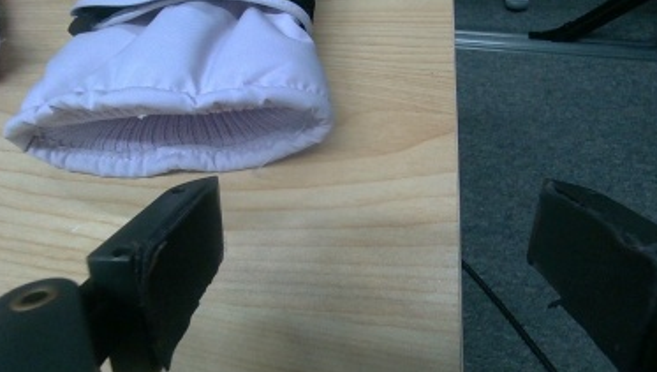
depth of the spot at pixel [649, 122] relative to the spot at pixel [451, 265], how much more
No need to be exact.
approximately 84 centimeters
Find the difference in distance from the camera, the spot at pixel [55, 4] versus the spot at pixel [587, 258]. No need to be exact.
approximately 16 centimeters
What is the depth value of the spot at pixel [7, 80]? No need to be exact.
approximately 19 centimeters
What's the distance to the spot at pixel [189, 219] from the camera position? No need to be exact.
approximately 8 centimeters
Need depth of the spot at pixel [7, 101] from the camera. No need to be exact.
approximately 18 centimeters
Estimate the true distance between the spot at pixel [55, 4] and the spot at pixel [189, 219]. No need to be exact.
approximately 24 centimeters
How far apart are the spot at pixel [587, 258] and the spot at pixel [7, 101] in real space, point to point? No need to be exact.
approximately 24 centimeters
